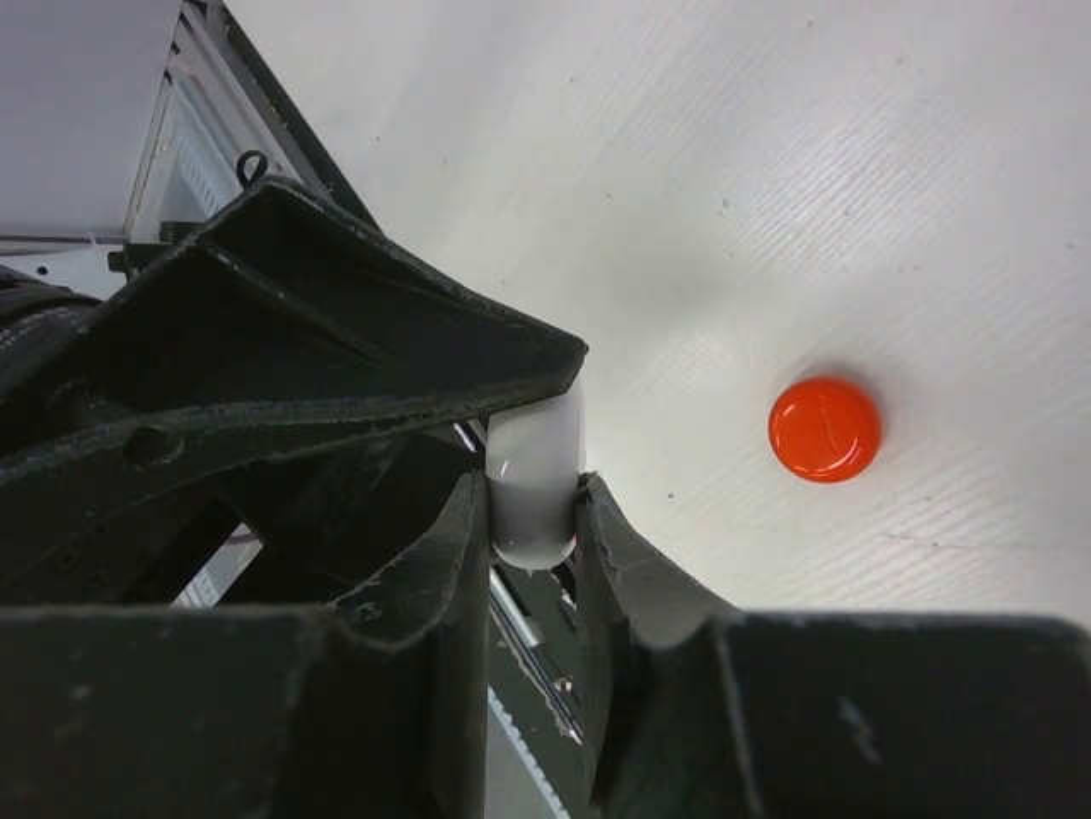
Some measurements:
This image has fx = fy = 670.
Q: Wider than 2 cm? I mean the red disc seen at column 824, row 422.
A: Yep
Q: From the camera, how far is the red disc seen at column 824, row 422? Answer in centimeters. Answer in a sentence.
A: It's 29.7 cm away.
